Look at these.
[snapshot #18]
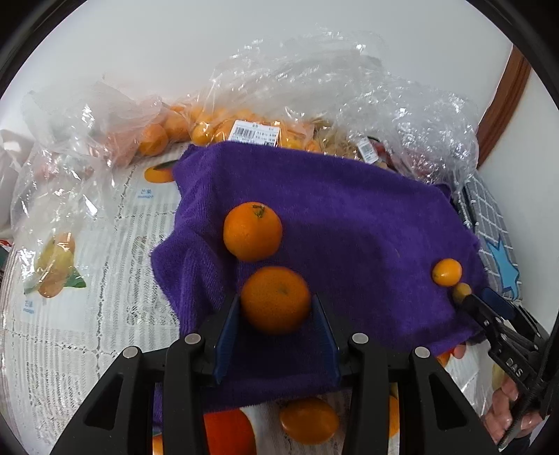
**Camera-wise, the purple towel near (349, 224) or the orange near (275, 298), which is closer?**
The orange.

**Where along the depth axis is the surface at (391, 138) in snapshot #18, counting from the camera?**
263 mm.

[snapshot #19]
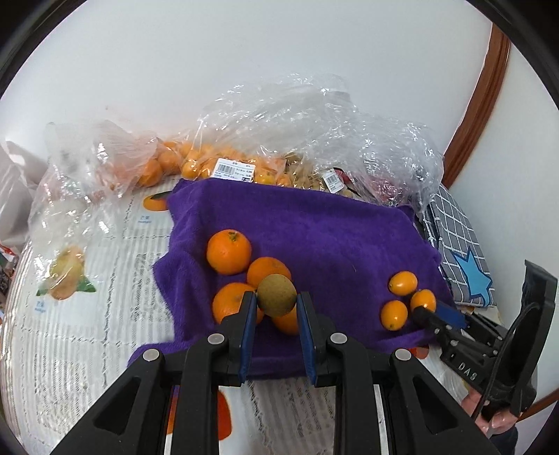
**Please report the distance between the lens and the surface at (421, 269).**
270 mm.

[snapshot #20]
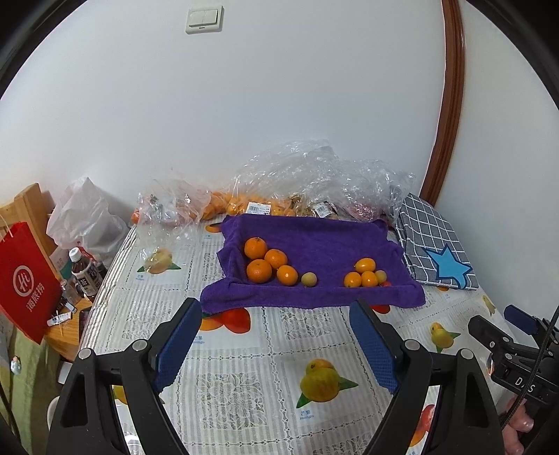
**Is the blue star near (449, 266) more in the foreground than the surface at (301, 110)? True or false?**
True.

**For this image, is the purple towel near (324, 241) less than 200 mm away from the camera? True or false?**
False.

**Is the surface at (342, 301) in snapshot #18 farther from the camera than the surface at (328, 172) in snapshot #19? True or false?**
False.

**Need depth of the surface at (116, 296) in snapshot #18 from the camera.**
123 mm.

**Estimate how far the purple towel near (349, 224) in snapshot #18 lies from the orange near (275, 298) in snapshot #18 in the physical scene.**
135 mm.

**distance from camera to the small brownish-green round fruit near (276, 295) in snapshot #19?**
117 mm.

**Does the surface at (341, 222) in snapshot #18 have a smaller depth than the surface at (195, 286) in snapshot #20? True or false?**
True.

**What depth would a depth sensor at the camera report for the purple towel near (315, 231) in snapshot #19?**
280 mm.

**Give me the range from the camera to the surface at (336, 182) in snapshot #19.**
330 mm.

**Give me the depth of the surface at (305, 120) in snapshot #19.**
319 mm.

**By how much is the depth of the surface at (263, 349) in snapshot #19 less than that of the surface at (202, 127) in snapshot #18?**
61 mm.

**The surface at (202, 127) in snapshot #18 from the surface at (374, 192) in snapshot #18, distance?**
226 mm.

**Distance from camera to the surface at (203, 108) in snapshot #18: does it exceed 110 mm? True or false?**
True.

